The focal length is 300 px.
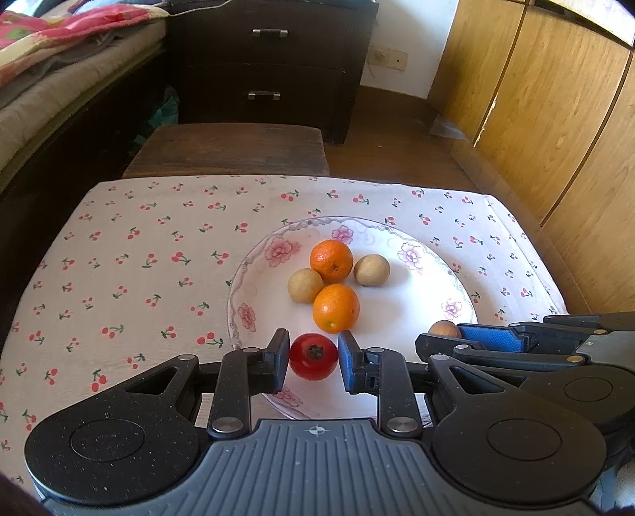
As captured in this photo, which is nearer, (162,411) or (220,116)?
(162,411)

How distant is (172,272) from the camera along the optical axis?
235 millimetres

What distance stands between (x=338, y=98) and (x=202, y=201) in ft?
2.251

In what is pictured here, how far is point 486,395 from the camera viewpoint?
0.215 feet

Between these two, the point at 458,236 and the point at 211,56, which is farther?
the point at 211,56

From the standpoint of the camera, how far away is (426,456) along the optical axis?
5.0 cm

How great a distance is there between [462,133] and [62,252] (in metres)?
1.210

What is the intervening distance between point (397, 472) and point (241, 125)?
48.4cm

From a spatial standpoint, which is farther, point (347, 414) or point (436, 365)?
point (347, 414)

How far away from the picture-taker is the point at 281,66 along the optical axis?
0.687m

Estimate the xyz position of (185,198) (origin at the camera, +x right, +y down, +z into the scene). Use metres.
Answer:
(-0.146, -0.078, 0.300)

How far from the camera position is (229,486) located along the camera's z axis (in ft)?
0.136

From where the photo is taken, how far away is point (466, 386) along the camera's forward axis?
0.081 metres

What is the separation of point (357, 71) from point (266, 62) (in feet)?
0.866

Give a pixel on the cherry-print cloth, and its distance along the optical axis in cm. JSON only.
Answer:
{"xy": [131, 258], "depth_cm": 23.5}

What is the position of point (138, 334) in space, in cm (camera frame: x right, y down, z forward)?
(-13.5, 4.9, 19.1)

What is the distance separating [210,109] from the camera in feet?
2.461

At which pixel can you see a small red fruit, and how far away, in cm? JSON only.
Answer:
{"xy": [313, 356], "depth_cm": 13.6}

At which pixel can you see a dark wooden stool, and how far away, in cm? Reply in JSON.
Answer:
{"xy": [230, 149], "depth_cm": 37.5}

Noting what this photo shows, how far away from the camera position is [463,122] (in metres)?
0.939
